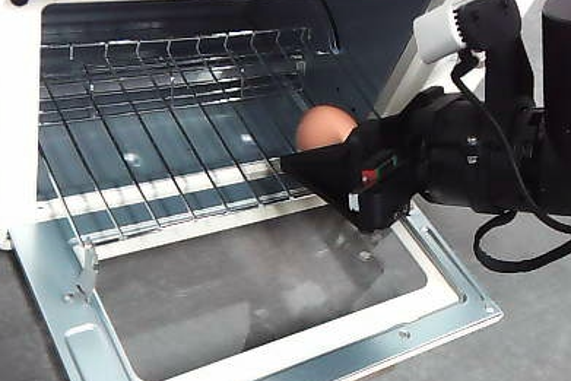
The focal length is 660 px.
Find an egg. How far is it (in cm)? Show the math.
Pixel: (326, 124)
Edge pixels: (296, 131), (353, 118)
Span in the image = sqrt((353 - 296)**2 + (131 - 118)**2) = 58 px
Real span ~ 4.2 cm
Depth = focal length * real span / span in the image = 660 * 4.2 / 58 = 47.8 cm
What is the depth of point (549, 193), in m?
0.361
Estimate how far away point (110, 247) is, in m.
0.426
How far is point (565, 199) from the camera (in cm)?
35.6
